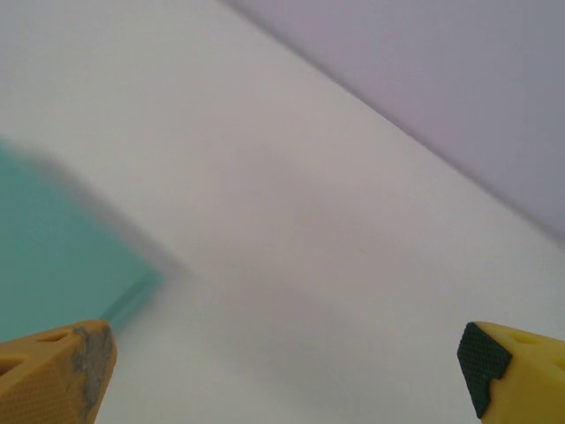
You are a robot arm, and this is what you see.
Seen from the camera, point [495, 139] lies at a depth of 0.473 m.
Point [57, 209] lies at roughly 0.264 m from the camera.
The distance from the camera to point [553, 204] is 0.504 m.
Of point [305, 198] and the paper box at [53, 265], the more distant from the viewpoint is point [305, 198].
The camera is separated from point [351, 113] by 0.484 m.
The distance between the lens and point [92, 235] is 0.266 m.
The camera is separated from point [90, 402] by 0.086 m.
